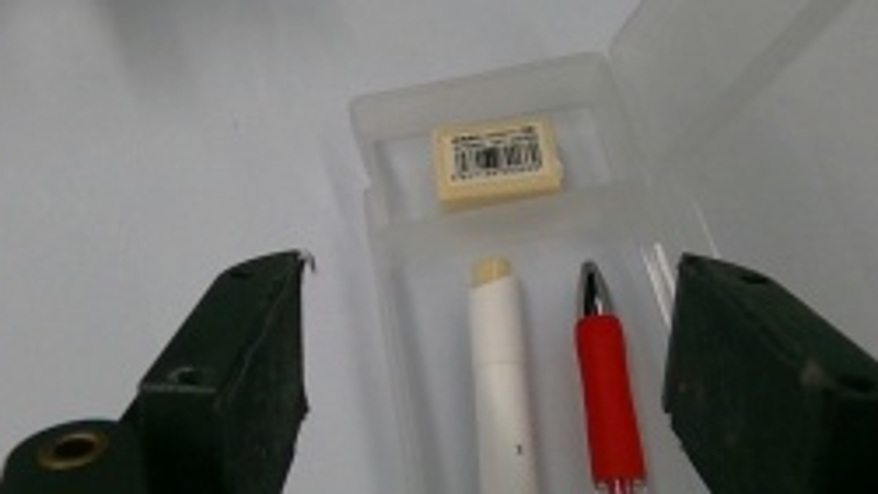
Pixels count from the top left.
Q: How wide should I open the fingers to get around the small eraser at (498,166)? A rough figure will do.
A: 3 centimetres
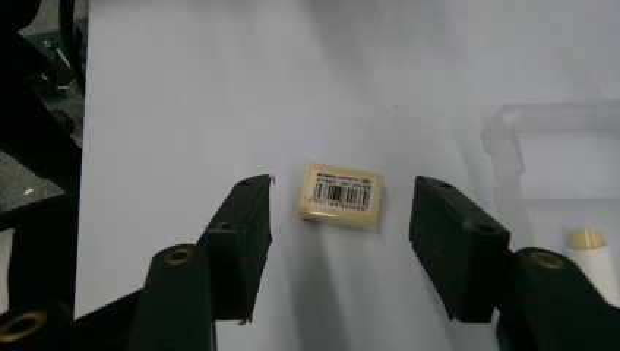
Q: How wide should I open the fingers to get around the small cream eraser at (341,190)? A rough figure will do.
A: 2 centimetres
